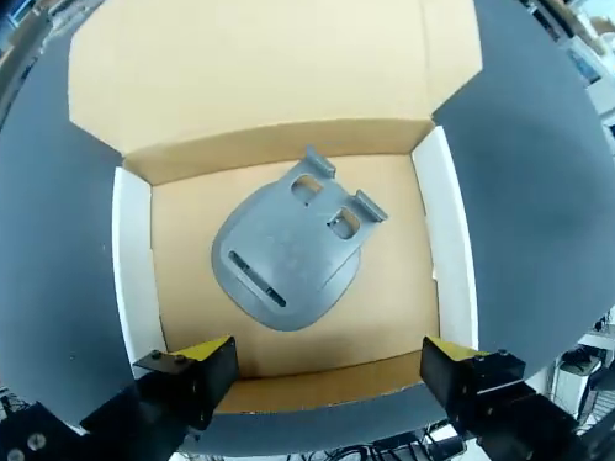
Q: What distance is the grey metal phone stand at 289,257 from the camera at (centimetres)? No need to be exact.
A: 15 cm
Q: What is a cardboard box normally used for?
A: Storing or shipping things.
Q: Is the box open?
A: Yes, it's open.
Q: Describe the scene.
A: An open cardboard box with white side walls sits on a dark surface, with a grey object with a rounded end and several cutouts lying inside. Two black gripper fingers with yellow parts reach in from the bottom of the view. Cables and other clutter are visible around the edges.
